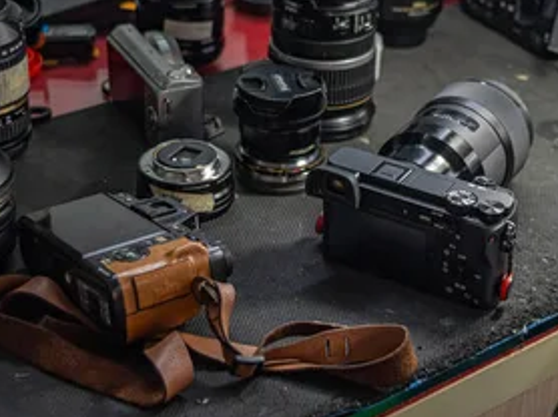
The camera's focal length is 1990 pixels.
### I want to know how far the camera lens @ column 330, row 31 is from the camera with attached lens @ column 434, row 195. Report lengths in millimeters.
198 mm

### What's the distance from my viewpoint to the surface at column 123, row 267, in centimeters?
115.9 cm

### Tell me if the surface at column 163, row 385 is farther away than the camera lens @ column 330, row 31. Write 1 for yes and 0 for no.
0

